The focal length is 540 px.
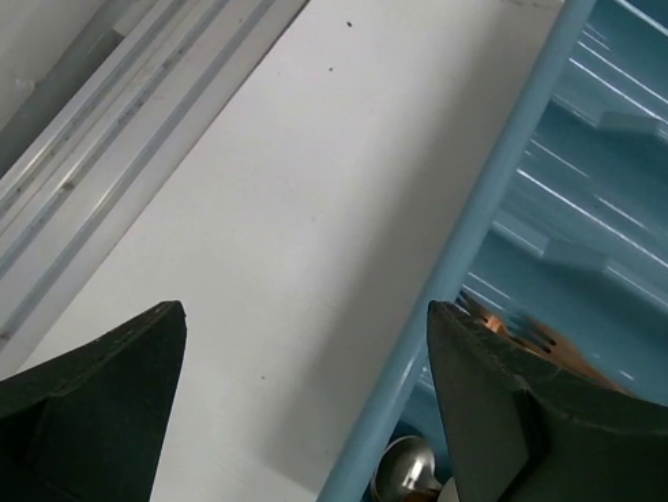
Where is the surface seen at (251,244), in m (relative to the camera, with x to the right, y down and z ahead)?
(-0.059, -0.004, 0.381)

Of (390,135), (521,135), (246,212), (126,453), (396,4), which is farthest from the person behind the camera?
(396,4)

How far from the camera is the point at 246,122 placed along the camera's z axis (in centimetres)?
40.2

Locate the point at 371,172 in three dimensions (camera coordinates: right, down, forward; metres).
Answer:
(0.029, -0.061, 0.415)

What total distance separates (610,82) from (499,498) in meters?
0.47

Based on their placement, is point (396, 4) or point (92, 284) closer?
point (92, 284)

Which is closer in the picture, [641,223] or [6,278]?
[6,278]

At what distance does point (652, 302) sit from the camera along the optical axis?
360 millimetres

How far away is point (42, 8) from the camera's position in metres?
0.41

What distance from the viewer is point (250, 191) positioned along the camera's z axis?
39.0 cm

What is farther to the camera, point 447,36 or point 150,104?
point 447,36

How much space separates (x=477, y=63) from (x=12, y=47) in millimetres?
374

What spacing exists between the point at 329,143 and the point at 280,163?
1.66 inches

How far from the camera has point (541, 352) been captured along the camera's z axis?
39.8 centimetres

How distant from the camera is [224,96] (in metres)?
0.41

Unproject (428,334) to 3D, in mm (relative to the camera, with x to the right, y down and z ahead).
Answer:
(26, 23, 146)

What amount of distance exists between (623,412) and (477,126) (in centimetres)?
40.5

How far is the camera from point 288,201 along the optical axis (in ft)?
1.29

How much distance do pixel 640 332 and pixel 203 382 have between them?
0.31 m

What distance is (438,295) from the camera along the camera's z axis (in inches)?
12.14

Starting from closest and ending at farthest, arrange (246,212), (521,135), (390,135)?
1. (521,135)
2. (246,212)
3. (390,135)

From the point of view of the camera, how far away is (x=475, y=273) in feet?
1.27

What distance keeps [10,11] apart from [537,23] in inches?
17.27
